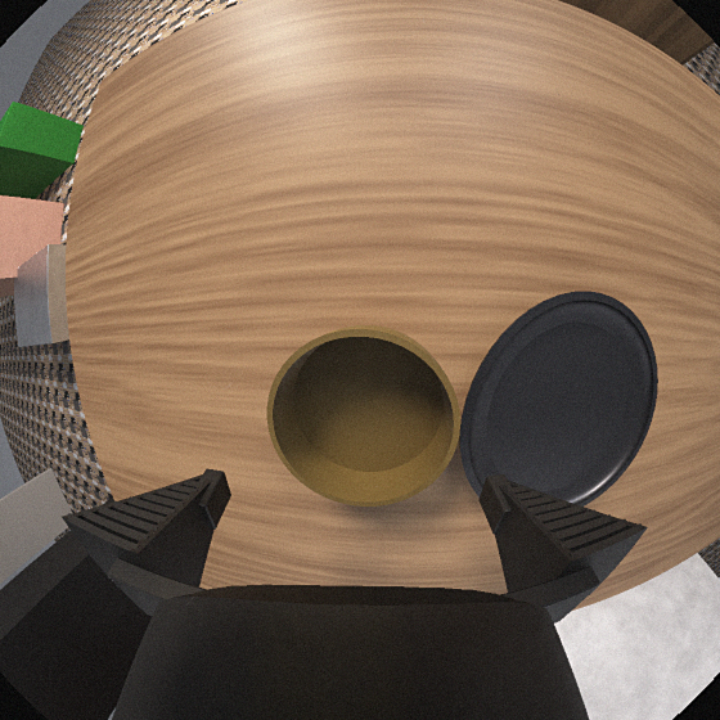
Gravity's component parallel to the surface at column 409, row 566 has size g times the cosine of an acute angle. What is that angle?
90 deg
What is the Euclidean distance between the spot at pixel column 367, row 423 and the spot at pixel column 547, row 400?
9cm
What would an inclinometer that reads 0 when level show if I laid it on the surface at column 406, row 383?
0 deg
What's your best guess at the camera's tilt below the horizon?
76 deg
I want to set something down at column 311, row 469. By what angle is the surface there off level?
89 deg
